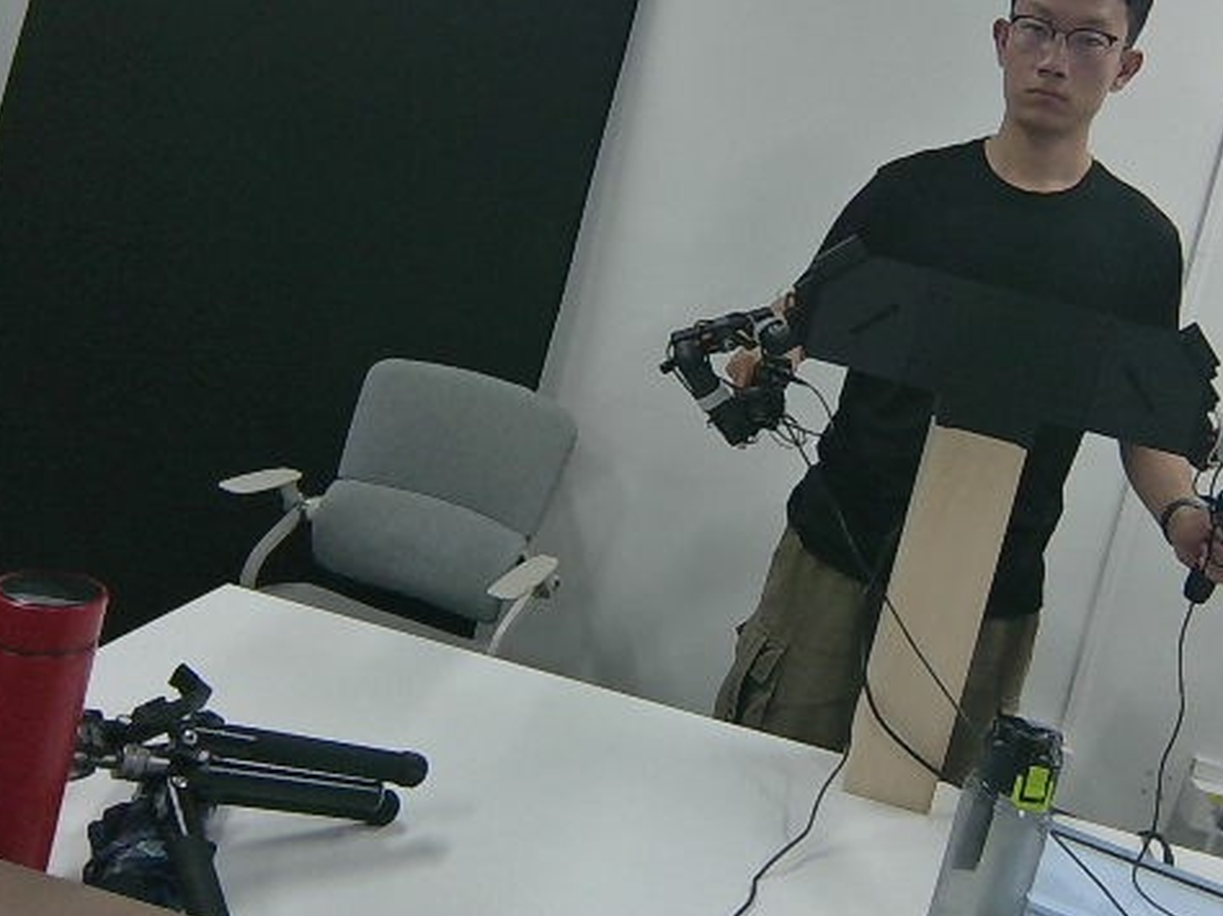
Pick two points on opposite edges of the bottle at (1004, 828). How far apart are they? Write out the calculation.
True span ≈ 6.7 cm
Opposite edges: (954, 815), (1044, 839)
Apparent span = sqrt((1044 - 954)^2 + (839 - 815)^2) = 93 px
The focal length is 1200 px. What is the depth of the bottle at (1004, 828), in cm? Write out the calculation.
Depth = focal length * true span / apparent span = 1200 * 6.7 / 93 = 86.5 cm
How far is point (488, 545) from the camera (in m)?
2.207
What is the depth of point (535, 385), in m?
2.444
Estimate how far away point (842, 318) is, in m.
1.228
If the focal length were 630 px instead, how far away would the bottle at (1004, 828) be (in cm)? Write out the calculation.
Depth = focal length * true span / apparent span = 630 * 6.7 / 93 = 45.4 cm
